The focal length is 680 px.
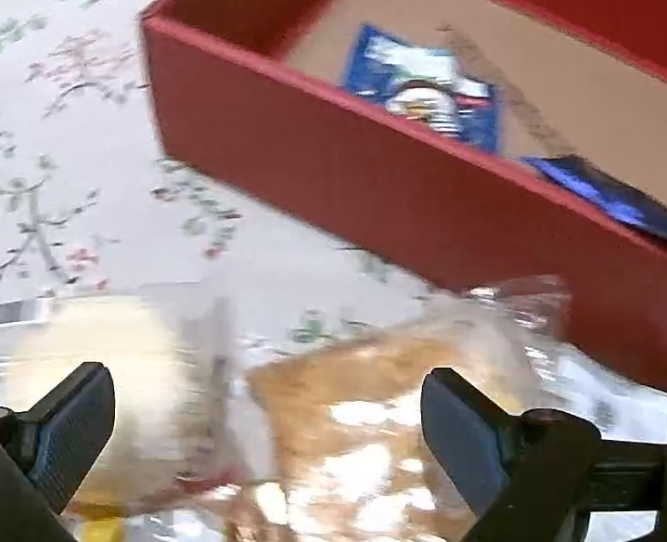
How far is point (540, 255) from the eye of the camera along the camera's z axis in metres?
0.21

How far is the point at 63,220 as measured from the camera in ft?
0.81

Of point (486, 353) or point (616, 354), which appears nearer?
point (486, 353)

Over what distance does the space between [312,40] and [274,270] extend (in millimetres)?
119

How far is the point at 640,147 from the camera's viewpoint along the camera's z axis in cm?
29.4

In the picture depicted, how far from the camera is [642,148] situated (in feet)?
0.96

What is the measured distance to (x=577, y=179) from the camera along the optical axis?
198mm

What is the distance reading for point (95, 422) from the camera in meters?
0.11

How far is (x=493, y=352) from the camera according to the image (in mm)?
188

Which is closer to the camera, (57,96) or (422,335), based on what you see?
(422,335)

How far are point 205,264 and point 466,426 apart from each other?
0.511 ft

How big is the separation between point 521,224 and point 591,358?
0.06 m

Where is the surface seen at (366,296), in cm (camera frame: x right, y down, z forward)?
(1.2, 0.9, 24.4)

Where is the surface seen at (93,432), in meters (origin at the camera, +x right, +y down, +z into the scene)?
(-0.040, 0.028, 0.111)

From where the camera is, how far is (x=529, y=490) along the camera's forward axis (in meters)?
0.08

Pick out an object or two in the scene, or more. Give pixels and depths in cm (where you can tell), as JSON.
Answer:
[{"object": "brown cake", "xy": [366, 419], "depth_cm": 18.1}, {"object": "pale pastry", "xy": [125, 354]}, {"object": "red box", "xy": [459, 188], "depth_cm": 20.2}, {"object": "yellow wrapper", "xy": [173, 540], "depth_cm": 18.2}, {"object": "dark blue packet", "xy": [634, 206], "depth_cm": 19.3}]

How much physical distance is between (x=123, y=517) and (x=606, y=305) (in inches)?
6.29

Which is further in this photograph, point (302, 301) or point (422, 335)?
point (302, 301)
